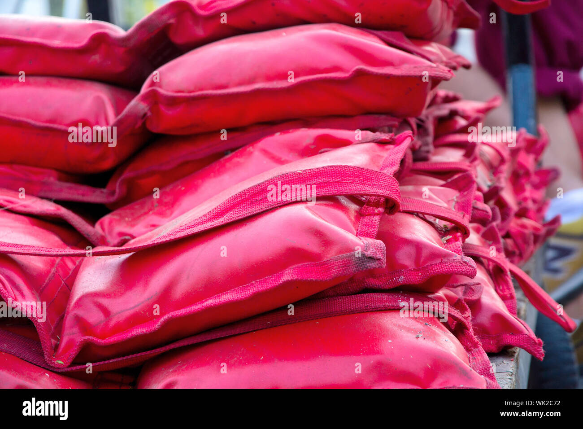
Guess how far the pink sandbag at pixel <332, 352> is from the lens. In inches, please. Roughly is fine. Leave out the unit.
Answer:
28
